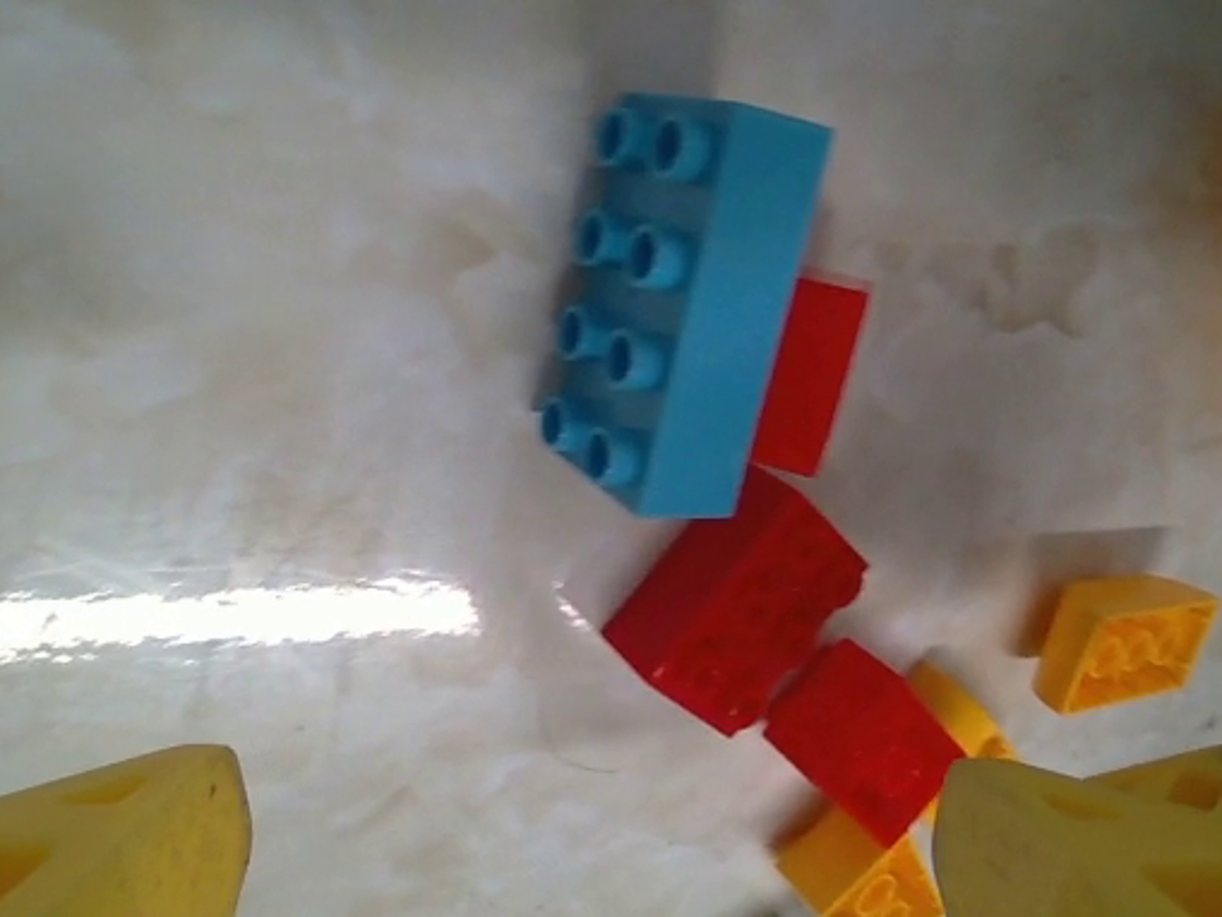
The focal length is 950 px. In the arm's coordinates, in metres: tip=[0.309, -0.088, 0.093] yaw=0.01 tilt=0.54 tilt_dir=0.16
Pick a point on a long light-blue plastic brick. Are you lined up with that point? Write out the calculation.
Long light-blue plastic brick: pixel (680, 303)
Where the gripper would land: (349, 504)
Offset right in the picture: about 0.043 m
Offset up in the picture: about 0.036 m
Picture right, in the arm's axes = (cos(yaw), sin(yaw)) = (cos(0.01), sin(0.01)) = (1.000, 0.010)
Picture up, in the arm's axes = (-sin(yaw), cos(yaw)) = (-0.010, 1.000)
Move = offset right * picture right + offset up * picture up = 0.043 * (1.000, 0.010) + 0.036 * (-0.010, 1.000) = (0.043, 0.036) m
New position = tip + move = (0.309, -0.088) + (0.043, 0.036) = (0.352, -0.052) m
Length of the move = sqrt(0.043^2 + 0.036^2) = 0.056 m
Lined up (within 0.02 m)? 0.056 >= 0.02, so no
